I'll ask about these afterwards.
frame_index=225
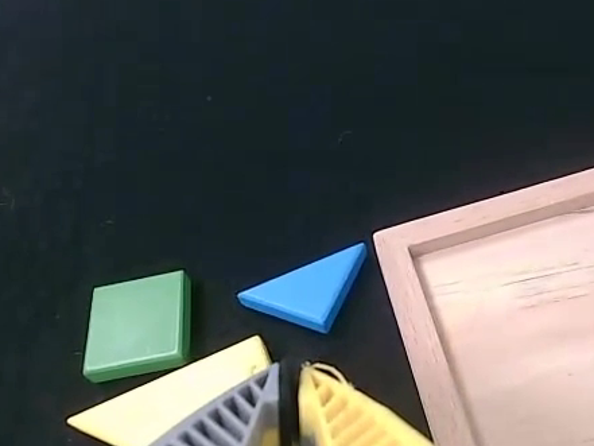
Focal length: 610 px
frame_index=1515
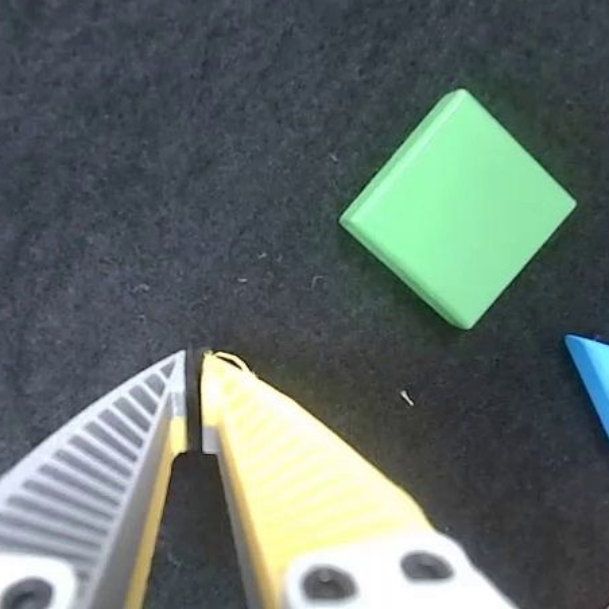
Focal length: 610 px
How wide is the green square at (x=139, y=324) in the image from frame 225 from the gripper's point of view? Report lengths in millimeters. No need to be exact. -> Edge to edge, the green square at (x=139, y=324) in the image from frame 225 spans 35 mm.
